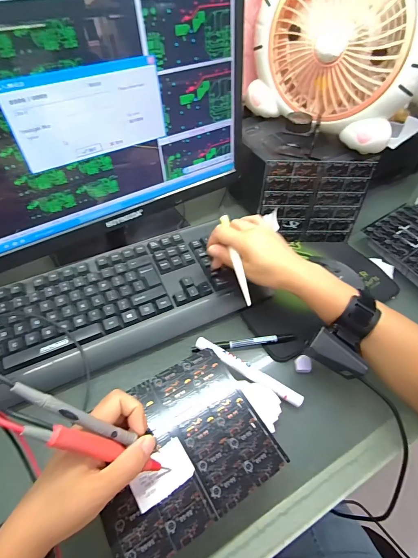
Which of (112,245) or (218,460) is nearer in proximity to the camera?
(218,460)

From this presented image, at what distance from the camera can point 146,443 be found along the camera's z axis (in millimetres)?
265

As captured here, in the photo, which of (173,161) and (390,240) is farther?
(390,240)

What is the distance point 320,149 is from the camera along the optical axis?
1.837 feet

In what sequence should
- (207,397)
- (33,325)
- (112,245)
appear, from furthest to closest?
(112,245) → (33,325) → (207,397)

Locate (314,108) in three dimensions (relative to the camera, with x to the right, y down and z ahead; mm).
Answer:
(172, -278, 506)

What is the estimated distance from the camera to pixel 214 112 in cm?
45.1

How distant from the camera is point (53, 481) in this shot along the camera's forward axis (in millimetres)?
240

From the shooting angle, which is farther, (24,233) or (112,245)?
(112,245)

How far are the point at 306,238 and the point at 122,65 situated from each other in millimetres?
376

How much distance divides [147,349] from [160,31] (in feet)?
1.249

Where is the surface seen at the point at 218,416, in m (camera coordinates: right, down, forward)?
(0.010, 0.146, 0.329)

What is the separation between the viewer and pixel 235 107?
465 millimetres

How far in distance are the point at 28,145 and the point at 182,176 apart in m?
0.210

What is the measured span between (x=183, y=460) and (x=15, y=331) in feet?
0.833

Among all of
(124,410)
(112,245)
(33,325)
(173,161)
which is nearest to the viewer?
(124,410)

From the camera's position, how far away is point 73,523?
228 mm

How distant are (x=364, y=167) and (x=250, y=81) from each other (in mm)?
252

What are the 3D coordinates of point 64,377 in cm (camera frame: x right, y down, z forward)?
(-17.0, 11.6, 36.4)

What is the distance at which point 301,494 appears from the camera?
326mm

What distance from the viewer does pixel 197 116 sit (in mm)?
443

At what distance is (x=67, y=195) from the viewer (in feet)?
1.317

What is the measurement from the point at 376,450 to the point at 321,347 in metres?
0.133
